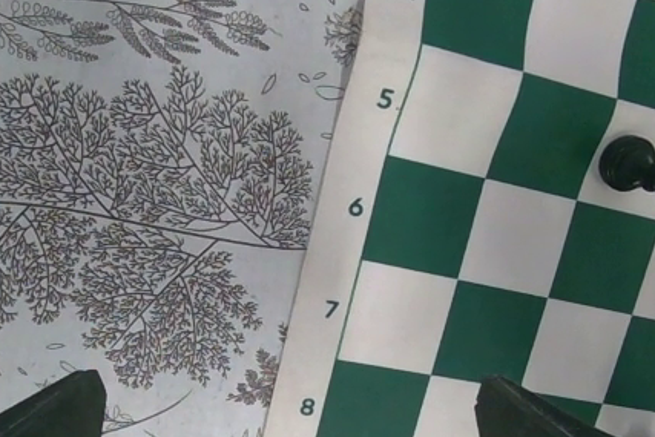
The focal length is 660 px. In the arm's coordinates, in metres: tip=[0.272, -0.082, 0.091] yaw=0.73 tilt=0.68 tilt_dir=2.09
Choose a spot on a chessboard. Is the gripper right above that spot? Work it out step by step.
Chessboard: at (559, 40)
Going straight down, the gripper lands at: (254, 308)
Gap right in the picture ~ 0.105 m
Gap up in the picture ~ 0.092 m
Picture right, in the arm's axes = (cos(yaw), sin(yaw)) = (cos(0.73), sin(0.73)) = (0.745, 0.667)
Picture up, in the arm's axes = (-sin(yaw), cos(yaw)) = (-0.667, 0.745)
Move = gap right * picture right + gap up * picture up = 0.105 * (0.745, 0.667) + 0.092 * (-0.667, 0.745) = (0.017, 0.139) m
Target = tip + move = (0.272, -0.082) + (0.017, 0.139) = (0.289, 0.057) m
Distance to move = sqrt(0.017**2 + 0.139**2) = 0.140 m
Lined up (within 0.02 m)? 0.140 >= 0.02, so no
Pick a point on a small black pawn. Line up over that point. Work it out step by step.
Small black pawn: at (631, 170)
Going straight down, the gripper lands at: (254, 308)
Gap right in the picture ~ 0.131 m
Gap up in the picture ~ 0.049 m
Picture right, in the arm's axes = (cos(yaw), sin(yaw)) = (cos(0.73), sin(0.73)) = (0.745, 0.667)
Picture up, in the arm's axes = (-sin(yaw), cos(yaw)) = (-0.667, 0.745)
Move = gap right * picture right + gap up * picture up = 0.131 * (0.745, 0.667) + 0.049 * (-0.667, 0.745) = (0.065, 0.124) m
Target = tip + move = (0.272, -0.082) + (0.065, 0.124) = (0.337, 0.042) m
Distance to move = sqrt(0.065**2 + 0.124**2) = 0.140 m
Lined up before moving (within 0.02 m)? 0.140 >= 0.02, so no
